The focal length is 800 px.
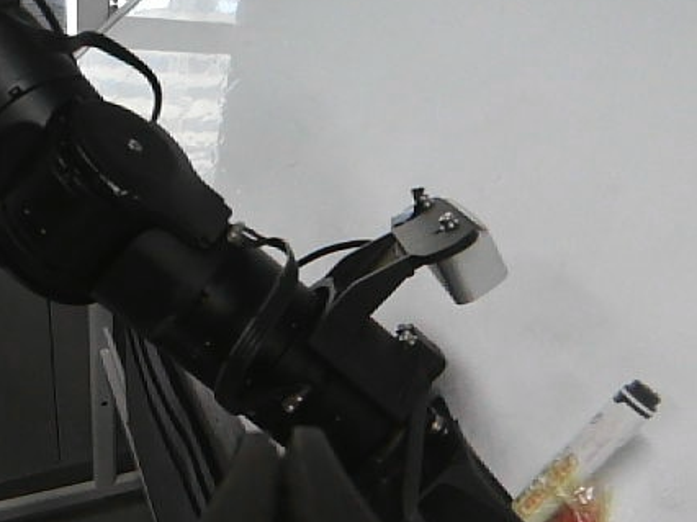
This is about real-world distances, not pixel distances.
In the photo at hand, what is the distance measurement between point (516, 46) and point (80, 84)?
1.028 feet

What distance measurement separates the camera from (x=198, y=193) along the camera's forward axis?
305 millimetres

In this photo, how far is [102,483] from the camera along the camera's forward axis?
1380 mm

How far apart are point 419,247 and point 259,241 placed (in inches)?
2.39

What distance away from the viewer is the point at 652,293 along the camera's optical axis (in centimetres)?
38.9

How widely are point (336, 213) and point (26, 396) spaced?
91.7 cm

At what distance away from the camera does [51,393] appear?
1273mm

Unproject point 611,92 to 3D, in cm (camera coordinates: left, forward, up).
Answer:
(-14.6, 46.4, 9.4)

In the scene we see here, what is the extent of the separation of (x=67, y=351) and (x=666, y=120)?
3.386 feet

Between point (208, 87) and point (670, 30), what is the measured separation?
1.293 feet

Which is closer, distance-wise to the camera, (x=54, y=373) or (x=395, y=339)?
(x=395, y=339)

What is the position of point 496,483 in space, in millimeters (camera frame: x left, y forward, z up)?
(-65, 360, -98)

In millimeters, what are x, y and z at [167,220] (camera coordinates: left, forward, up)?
(67, 293, 15)

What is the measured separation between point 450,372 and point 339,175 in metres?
0.185

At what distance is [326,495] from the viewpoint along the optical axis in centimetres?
9.0

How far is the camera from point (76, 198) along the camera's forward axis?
11.33 inches

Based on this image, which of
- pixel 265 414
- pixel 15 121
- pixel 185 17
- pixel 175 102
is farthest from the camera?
pixel 185 17

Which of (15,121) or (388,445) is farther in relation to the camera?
(388,445)

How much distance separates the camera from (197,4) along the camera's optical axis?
810 millimetres

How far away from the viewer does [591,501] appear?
351 mm

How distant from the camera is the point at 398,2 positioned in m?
0.619

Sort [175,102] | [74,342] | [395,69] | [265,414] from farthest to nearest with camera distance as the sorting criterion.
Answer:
[74,342]
[175,102]
[395,69]
[265,414]

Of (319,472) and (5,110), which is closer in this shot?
(319,472)
